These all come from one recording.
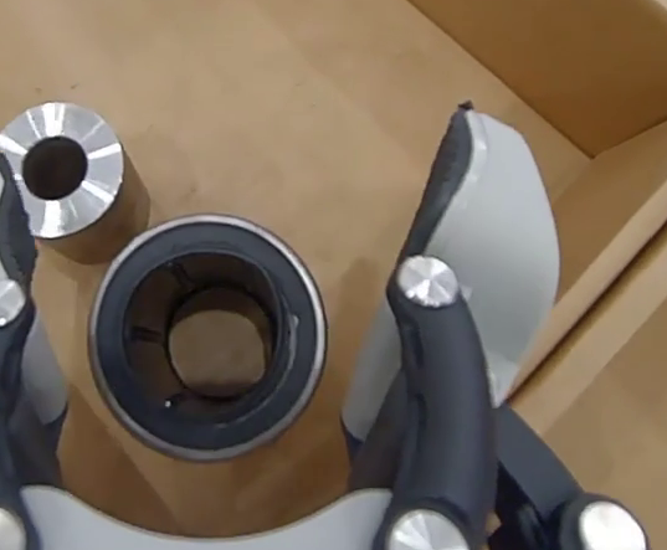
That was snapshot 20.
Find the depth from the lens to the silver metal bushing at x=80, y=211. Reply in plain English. Depth: 0.147 meters.
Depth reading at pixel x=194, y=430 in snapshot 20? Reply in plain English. 0.127 meters from the camera.
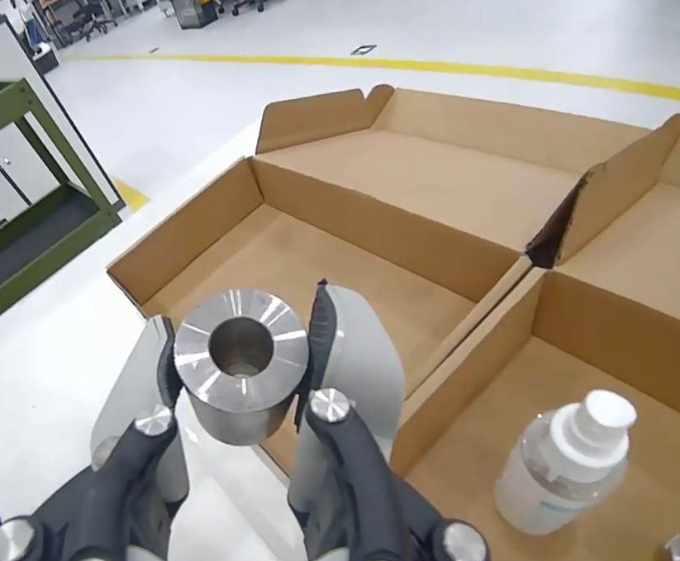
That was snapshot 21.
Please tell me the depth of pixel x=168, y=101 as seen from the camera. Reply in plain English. Looks like 2.906 meters.
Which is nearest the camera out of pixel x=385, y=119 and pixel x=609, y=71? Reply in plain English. The closer one is pixel x=385, y=119.
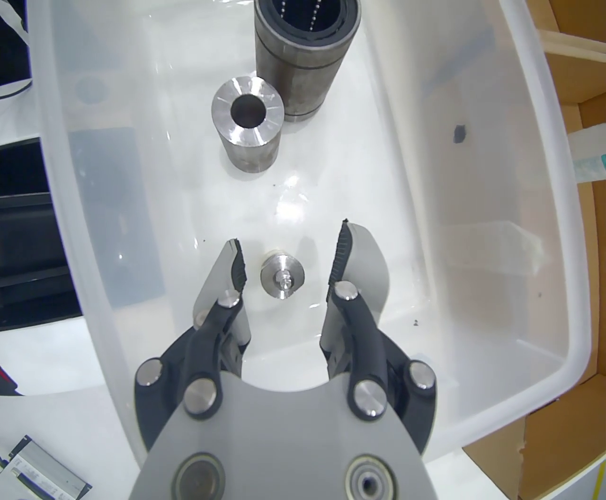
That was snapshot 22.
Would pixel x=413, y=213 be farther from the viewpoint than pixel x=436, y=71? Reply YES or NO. YES.
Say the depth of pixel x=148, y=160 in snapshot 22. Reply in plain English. 0.158 meters from the camera.
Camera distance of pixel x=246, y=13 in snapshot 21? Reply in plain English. I'd estimate 3.925 meters.
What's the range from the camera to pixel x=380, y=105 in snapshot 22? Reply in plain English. About 0.176 meters from the camera.
